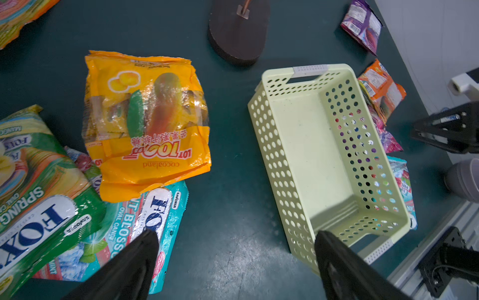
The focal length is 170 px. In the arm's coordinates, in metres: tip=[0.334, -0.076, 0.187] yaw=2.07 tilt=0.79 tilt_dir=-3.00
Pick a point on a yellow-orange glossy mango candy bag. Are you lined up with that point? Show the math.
Yellow-orange glossy mango candy bag: pixel (148, 125)
Going straight down, the gripper lands at: (198, 211)
Error right in the image ≈ -0.074 m
Error up in the image ≈ 0.104 m
Image right, in the arm's axes = (cos(yaw), sin(yaw)) = (cos(2.07), sin(2.07)) = (-0.479, 0.878)
Image up, in the arm's axes = (-sin(yaw), cos(yaw)) = (-0.878, -0.479)
Move = error right × image right + error up × image up = -0.074 × (-0.479, 0.878) + 0.104 × (-0.878, -0.479) = (-0.056, -0.115) m
Goal = tip + move = (0.334, -0.076) + (-0.056, -0.115) = (0.278, -0.191) m
Distance to move = √((-0.056)² + (-0.115)²) = 0.128 m
Lined up (within 0.02 m)? 0.128 ≥ 0.02, so no
